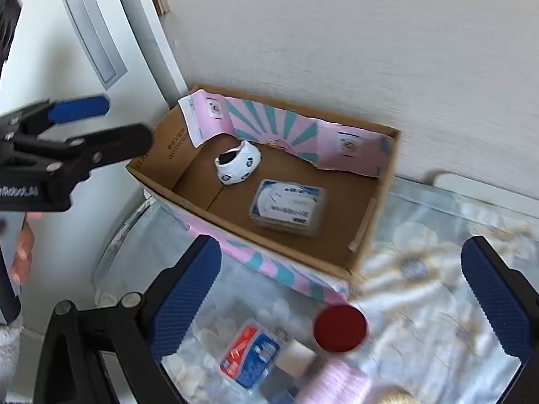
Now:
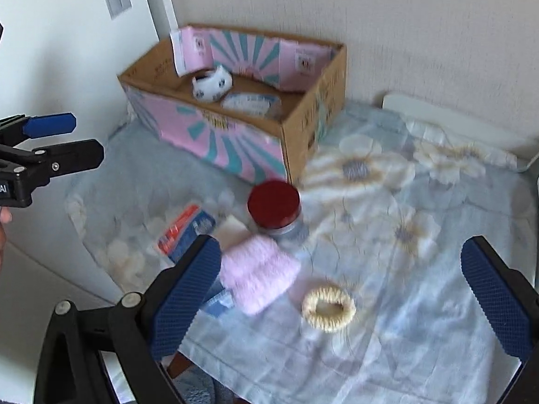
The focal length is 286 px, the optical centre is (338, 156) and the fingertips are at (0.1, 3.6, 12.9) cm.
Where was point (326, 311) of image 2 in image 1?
out of view
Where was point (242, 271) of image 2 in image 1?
out of view
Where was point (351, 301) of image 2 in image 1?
[417, 402]
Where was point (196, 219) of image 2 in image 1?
[257, 343]
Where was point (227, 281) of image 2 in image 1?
out of view
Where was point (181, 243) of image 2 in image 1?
[246, 368]
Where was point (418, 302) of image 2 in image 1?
[474, 391]
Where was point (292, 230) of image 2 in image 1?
[359, 347]
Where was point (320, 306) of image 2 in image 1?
out of view
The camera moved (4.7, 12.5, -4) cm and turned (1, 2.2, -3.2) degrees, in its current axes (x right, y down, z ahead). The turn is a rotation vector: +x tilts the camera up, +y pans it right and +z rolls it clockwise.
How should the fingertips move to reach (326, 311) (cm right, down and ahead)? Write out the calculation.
Match in image 1: out of view, so can't triangulate
Estimated depth ≈ 23.7 cm
Right of the camera ≈ -1.1 cm
Down from the camera ≈ 14.3 cm
Offset = (right, down, depth) - fingertips = (-1.1, 14.3, 23.7) - (0.1, 3.6, 12.9) = (-1.2, 10.7, 10.8) cm
Between the fingers? no
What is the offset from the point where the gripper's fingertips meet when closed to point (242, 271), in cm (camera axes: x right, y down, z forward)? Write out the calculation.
Match in image 1: out of view, so can't triangulate
Estimated depth ≈ 20.8 cm
Right of the camera ≈ -7.8 cm
Down from the camera ≈ 9.3 cm
Offset = (right, down, depth) - fingertips = (-7.8, 9.3, 20.8) - (0.1, 3.6, 12.9) = (-7.9, 5.7, 7.9) cm
Between the fingers? no
